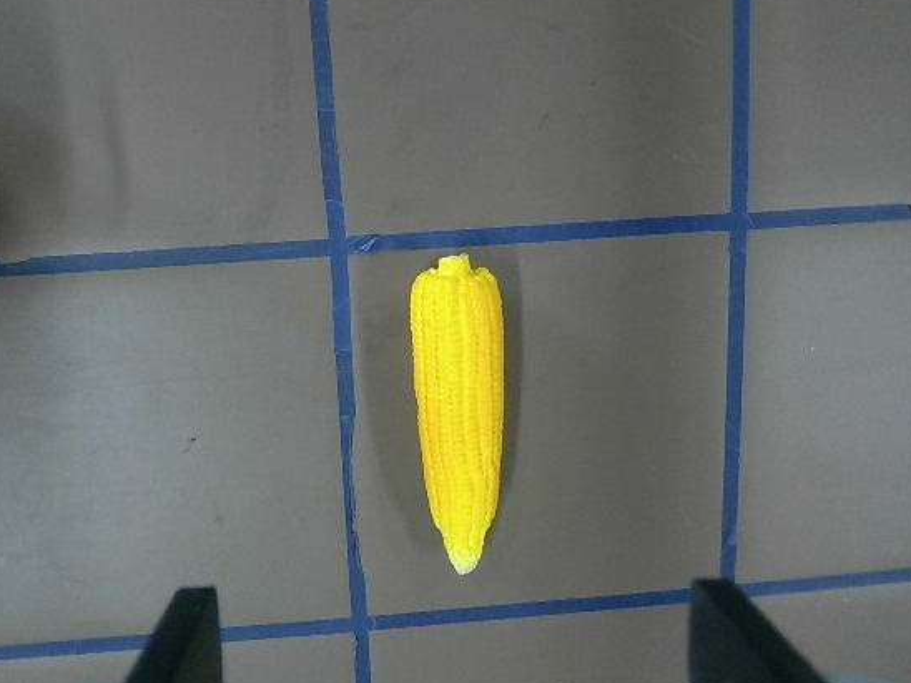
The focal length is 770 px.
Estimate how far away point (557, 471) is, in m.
0.487
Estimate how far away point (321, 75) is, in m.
0.430
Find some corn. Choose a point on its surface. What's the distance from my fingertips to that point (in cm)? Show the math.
Where the fingertips would meet: pixel (450, 600), depth: about 16.0 cm
Corn: pixel (457, 311), depth: about 41.9 cm
Forward = object depth - fingertip depth = 41.9 - 16.0 = 25.9 cm
Right of the fingertips: about 2.4 cm
Down from the fingertips: about -6.4 cm
Distance = sqrt(forward^2 + right^2 + down^2) = sqrt(25.9^2 + 2.4^2 + (-6.4)^2) = 26.8 cm
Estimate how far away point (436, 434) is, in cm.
43.5
